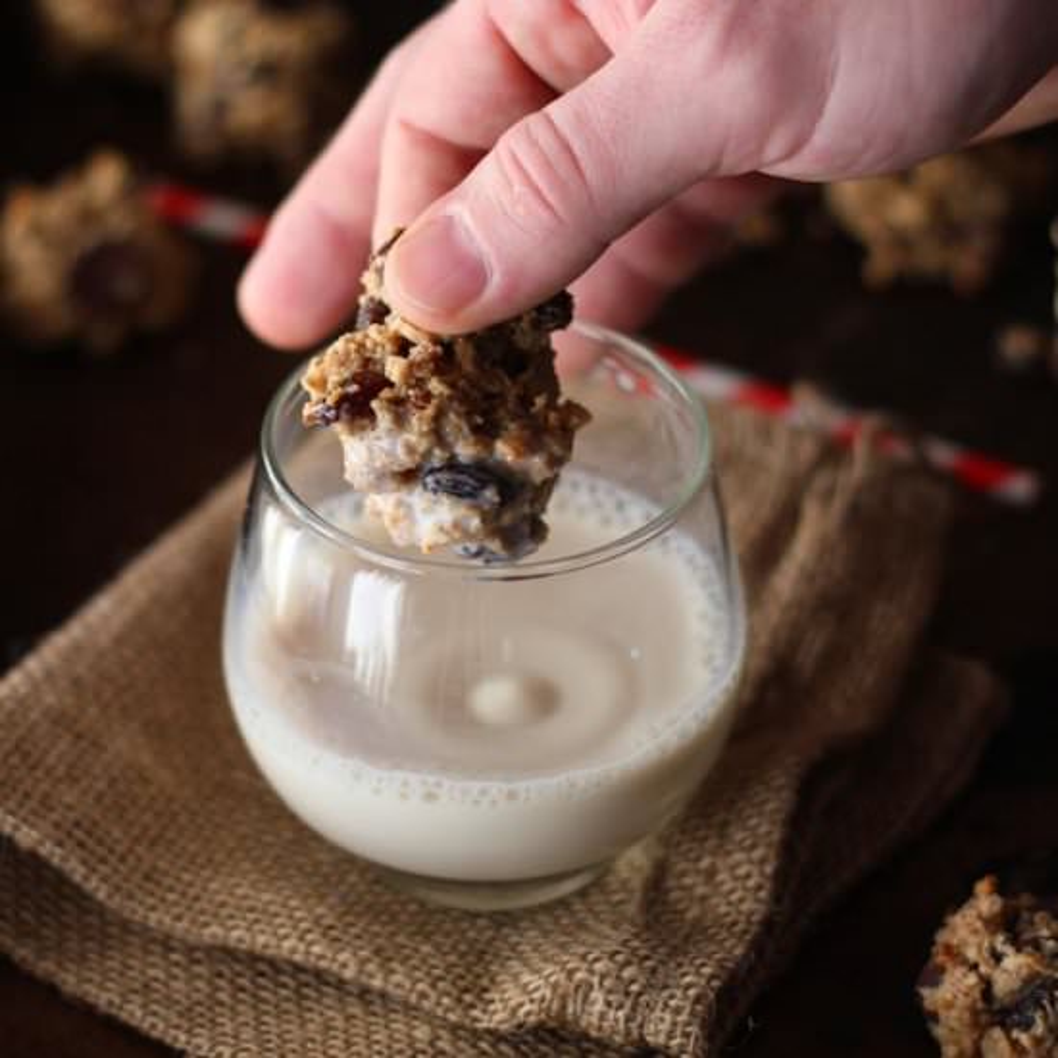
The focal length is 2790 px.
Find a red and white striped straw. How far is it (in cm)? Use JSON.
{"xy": [693, 368], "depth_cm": 59.3}
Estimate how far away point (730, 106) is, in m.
0.383
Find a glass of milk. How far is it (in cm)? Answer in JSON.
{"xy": [495, 654], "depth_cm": 41.4}
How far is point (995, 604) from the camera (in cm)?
51.6
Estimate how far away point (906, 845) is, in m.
0.458
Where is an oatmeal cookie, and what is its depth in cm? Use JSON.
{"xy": [449, 426], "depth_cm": 38.9}
